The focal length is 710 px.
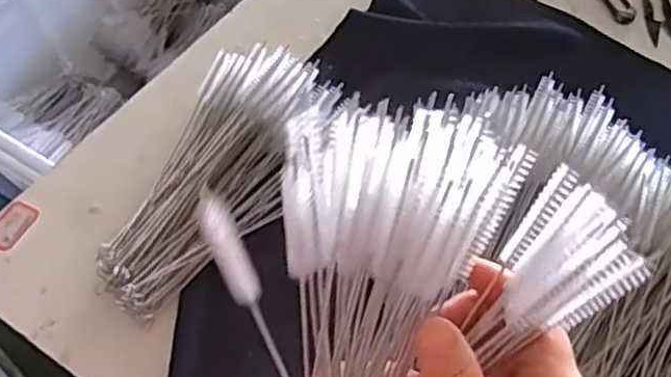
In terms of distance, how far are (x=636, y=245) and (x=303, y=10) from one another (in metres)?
0.34

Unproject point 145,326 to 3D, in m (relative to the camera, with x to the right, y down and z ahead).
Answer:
(-0.126, 0.092, 0.494)

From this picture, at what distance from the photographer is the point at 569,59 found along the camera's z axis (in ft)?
1.92

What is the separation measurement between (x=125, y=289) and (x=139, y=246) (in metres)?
0.03

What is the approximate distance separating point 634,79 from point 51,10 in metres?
0.75

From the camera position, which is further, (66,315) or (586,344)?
(66,315)

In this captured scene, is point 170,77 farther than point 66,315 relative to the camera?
Yes

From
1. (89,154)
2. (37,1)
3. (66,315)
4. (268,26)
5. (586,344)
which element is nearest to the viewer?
(586,344)

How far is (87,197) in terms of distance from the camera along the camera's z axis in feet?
1.78

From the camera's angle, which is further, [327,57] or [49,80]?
[49,80]

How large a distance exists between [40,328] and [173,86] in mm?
204

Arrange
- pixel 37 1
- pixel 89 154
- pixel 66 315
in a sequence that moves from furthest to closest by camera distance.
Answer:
pixel 37 1 → pixel 89 154 → pixel 66 315

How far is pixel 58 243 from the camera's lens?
53.1 cm

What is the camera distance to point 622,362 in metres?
0.44

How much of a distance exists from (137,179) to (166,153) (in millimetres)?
29

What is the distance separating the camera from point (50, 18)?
0.97m

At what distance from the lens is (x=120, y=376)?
1.585 feet

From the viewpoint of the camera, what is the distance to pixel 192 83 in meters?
0.58

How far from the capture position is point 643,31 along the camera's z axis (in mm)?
622

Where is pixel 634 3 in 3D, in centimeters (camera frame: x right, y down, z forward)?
(27.7, -17.2, 63.7)

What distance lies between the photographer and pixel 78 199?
543 millimetres

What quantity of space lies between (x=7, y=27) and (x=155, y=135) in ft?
1.61

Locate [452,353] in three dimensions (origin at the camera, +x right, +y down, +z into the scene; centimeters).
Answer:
(4.5, 6.4, 27.4)
